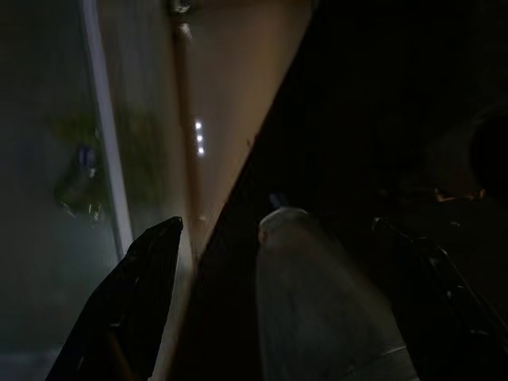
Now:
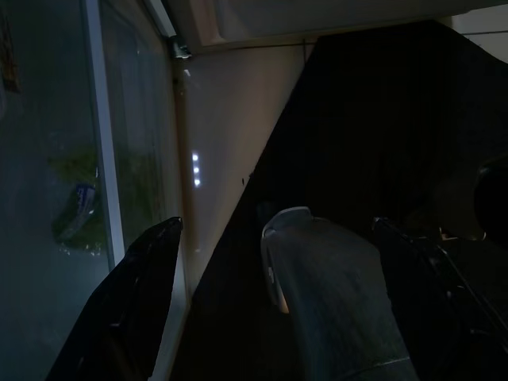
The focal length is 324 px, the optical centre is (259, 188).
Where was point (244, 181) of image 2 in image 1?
[250, 142]
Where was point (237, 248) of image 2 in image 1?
[243, 211]
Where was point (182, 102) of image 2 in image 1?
[182, 60]
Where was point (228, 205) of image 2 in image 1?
[234, 168]
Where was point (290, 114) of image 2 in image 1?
[296, 71]
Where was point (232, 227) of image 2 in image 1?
[238, 190]
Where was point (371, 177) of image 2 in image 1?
[381, 136]
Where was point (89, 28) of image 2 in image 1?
out of view
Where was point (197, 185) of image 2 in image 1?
[201, 147]
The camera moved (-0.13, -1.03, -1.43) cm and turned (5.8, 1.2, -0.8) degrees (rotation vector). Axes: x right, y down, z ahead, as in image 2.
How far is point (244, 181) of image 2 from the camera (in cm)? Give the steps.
In image 1: (250, 142)
Lens distortion: small
With the camera's turn undone = (250, 142) rotated by (-5.8, -1.2, 0.8) degrees = (244, 175)
Parallax in y = 175 - 181 = -6 px, too small to triangulate
Depth ≈ 67.9 cm
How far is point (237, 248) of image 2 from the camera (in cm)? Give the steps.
In image 1: (243, 211)
Lens distortion: small
With the camera's turn undone = (243, 211) rotated by (-5.8, -1.2, 0.8) degrees = (235, 244)
Parallax in y = 244 - 248 = -4 px, too small to triangulate
Depth ≈ 67.3 cm
